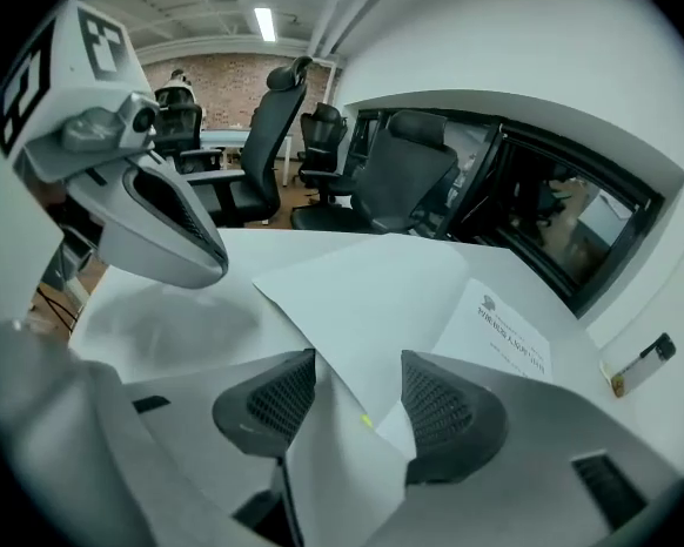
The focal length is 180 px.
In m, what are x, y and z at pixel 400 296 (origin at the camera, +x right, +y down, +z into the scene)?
(0.065, 0.026, 0.193)

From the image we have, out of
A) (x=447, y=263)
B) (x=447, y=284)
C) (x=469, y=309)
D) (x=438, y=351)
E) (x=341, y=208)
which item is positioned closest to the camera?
(x=438, y=351)

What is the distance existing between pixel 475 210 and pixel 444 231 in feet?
0.88

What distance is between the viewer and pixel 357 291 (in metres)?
0.19

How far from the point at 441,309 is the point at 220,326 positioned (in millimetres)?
222

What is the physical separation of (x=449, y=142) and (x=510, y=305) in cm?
143.2

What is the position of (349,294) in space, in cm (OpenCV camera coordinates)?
(0.8, 2.1, 18.2)

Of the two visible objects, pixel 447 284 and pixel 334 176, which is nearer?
pixel 447 284

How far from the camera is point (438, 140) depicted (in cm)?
64.7

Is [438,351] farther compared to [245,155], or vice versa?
[245,155]

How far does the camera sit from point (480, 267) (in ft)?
1.03

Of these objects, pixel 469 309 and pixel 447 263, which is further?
pixel 447 263

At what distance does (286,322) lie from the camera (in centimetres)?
14.7

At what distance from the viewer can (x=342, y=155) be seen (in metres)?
2.76

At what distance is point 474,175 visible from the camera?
830mm

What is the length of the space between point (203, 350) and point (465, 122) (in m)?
1.65

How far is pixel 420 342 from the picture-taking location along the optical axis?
14.9cm

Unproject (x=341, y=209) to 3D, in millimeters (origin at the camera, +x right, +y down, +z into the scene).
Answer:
(-7, -421, 1122)

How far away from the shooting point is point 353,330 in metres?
0.15

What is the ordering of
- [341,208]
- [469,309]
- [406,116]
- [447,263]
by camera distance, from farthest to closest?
[341,208], [406,116], [447,263], [469,309]

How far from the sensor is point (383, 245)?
270 millimetres

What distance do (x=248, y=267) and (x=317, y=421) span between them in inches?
6.21

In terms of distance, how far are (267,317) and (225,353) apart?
4.5 centimetres
